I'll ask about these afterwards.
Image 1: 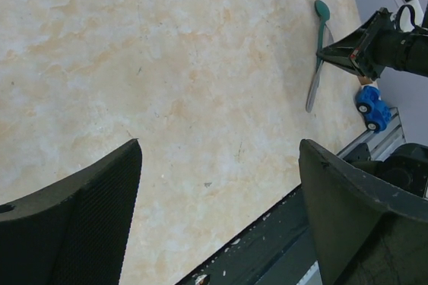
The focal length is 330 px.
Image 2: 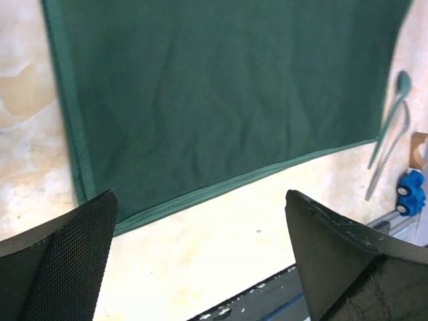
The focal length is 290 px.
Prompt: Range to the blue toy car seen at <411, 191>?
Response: 0.58 meters

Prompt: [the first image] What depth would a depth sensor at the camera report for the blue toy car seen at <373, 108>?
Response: 0.67 meters

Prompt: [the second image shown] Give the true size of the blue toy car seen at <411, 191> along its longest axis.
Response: 0.10 meters

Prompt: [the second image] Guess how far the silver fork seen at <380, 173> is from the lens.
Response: 0.53 meters

